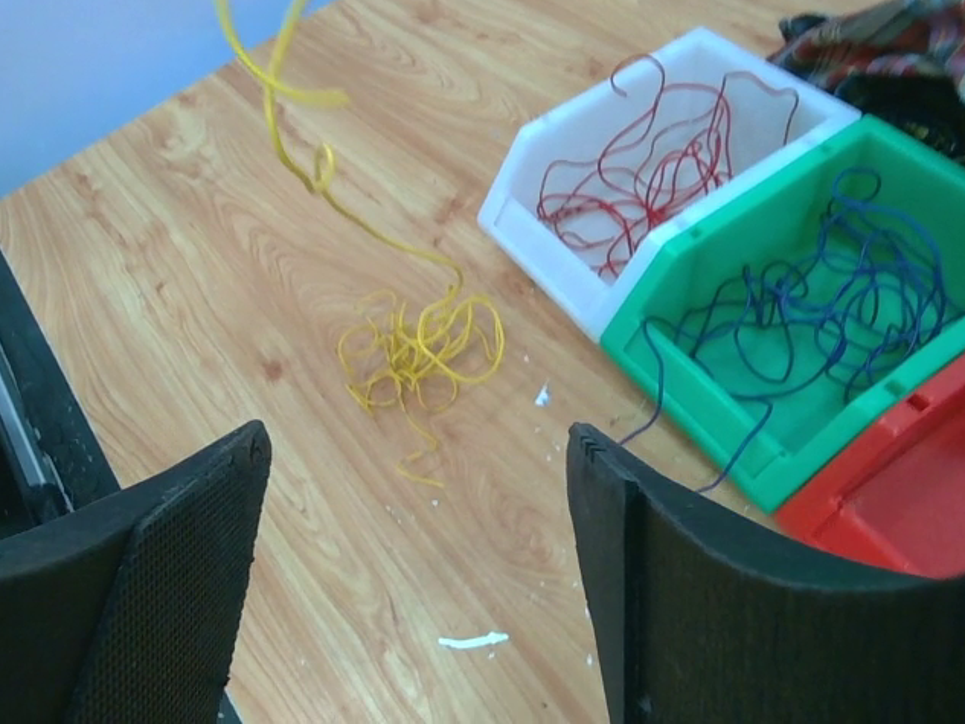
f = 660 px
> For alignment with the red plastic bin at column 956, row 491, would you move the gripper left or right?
Right.
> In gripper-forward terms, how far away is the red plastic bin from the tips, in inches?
3 in.
